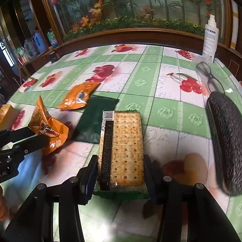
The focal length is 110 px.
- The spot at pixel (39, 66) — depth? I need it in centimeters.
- Approximately 119.2 cm.
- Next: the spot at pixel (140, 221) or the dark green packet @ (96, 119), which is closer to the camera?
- The spot at pixel (140, 221).
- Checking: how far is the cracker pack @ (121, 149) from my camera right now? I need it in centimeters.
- Approximately 11.2 cm.
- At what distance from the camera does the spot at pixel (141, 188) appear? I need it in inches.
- Approximately 3.5 in.
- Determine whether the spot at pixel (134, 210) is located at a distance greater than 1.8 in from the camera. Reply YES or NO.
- YES.
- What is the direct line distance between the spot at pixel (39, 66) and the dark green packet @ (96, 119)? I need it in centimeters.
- Approximately 171.5 cm.
